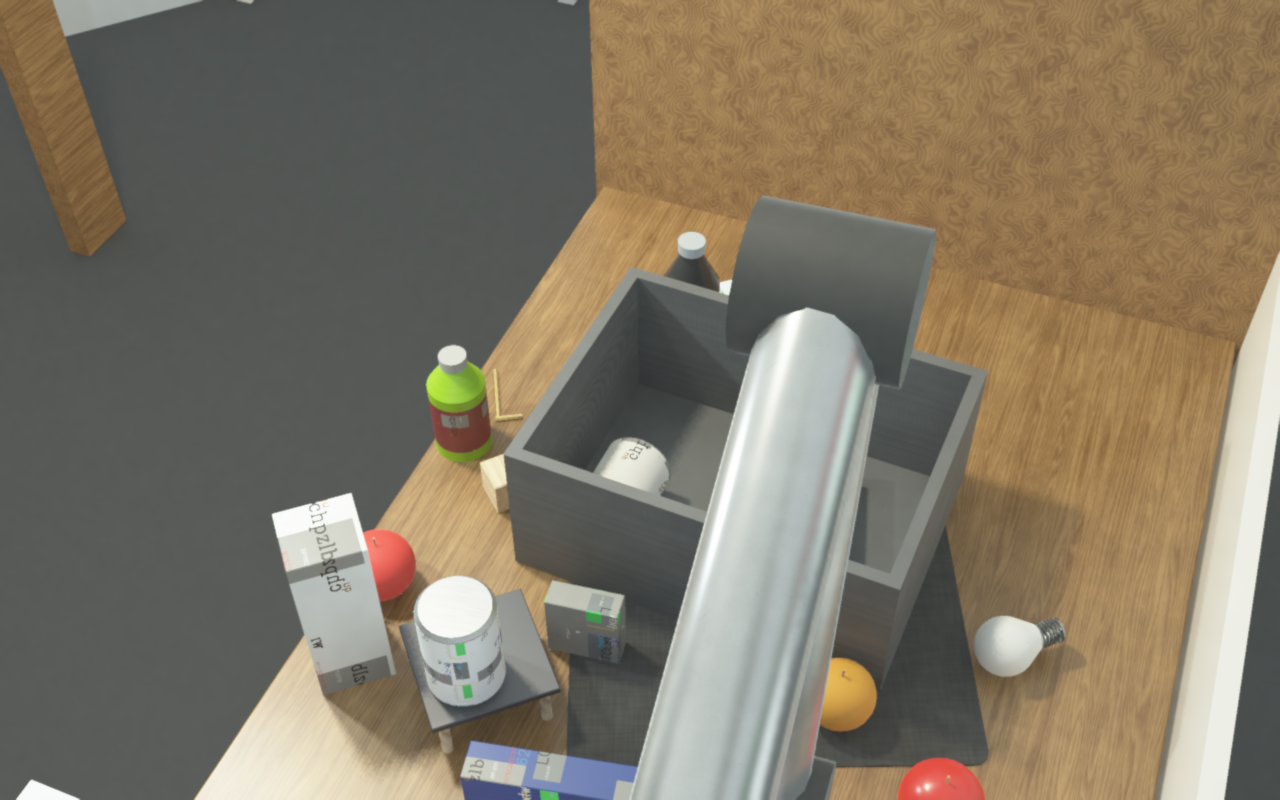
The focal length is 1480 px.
Operator: Roughly how much farther back than the box at x=335, y=593 is the spot at x=906, y=506?
Robot: 0.8ft.
Operator: Can you measure the box at x=335, y=593 to the can at x=460, y=640?
Robot: 0.4ft.
Operator: Give me the depth of the bulb at x=1014, y=643.
Robot: 4.7ft.
Operator: Distance of the can at x=460, y=640 from the lens?
Robot: 4.2ft.
Operator: closest to cam between the spot at x=690, y=484 and the spot at x=421, y=441?
Robot: The spot at x=690, y=484.
Operator: Judging by depth only, is the hex key at x=497, y=401 nearer to the viewer than the spot at x=370, y=621? True or false?
Robot: False.
Operator: depth from camera for the spot at x=961, y=394
Robot: 5.0ft.
